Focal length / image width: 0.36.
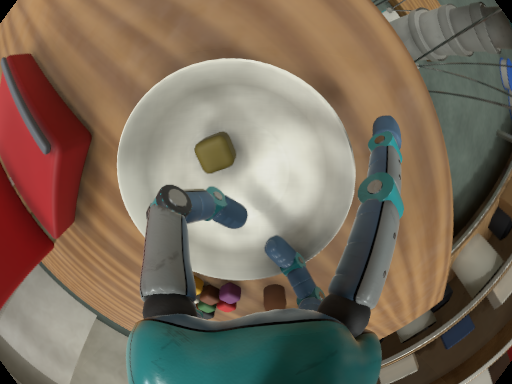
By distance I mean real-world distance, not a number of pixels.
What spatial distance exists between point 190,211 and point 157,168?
7.7 centimetres

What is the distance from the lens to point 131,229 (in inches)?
6.90

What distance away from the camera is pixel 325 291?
0.225m

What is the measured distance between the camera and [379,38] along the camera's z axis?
0.086m

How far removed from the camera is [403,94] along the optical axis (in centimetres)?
10.5

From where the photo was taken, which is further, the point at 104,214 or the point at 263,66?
the point at 104,214

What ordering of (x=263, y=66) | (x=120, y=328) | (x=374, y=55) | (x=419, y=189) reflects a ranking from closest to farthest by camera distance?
(x=263, y=66)
(x=374, y=55)
(x=419, y=189)
(x=120, y=328)

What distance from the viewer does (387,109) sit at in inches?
4.48

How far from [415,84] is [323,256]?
0.200 m

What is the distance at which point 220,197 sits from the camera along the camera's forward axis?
0.094m

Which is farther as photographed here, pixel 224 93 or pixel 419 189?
pixel 419 189

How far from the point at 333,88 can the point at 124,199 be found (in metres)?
0.166

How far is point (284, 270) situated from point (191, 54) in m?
0.164

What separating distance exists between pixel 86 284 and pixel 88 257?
7.09 inches

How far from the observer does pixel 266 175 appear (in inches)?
5.36

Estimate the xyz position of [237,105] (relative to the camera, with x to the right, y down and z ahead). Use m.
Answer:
(-0.012, -0.055, 0.108)

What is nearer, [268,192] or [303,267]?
[303,267]

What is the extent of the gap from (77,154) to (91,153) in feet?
0.075

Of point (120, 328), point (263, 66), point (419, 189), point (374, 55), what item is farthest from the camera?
point (120, 328)

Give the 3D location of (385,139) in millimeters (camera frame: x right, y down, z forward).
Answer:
(56, -23, 64)

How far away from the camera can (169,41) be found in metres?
0.093

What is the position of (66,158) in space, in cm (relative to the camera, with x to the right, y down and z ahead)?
(-16.2, -2.9, 9.6)

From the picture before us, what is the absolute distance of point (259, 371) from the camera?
0.063 feet
